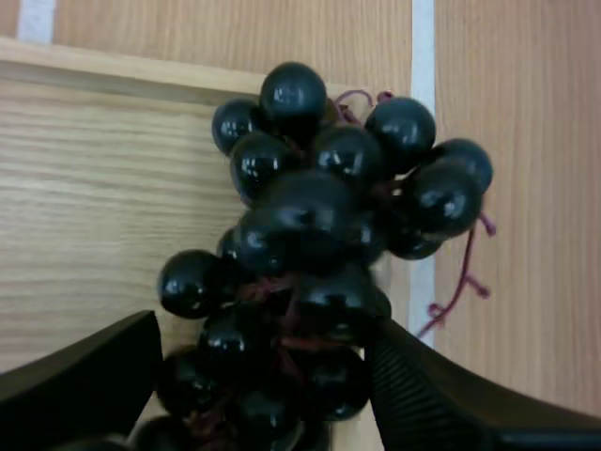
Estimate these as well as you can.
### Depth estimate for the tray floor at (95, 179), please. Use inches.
5.2

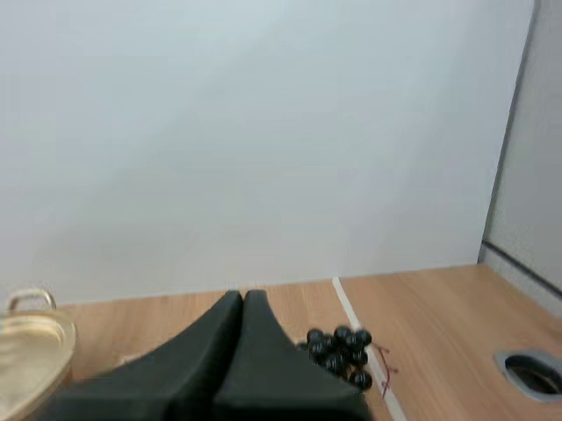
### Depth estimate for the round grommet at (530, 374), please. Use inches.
15.0

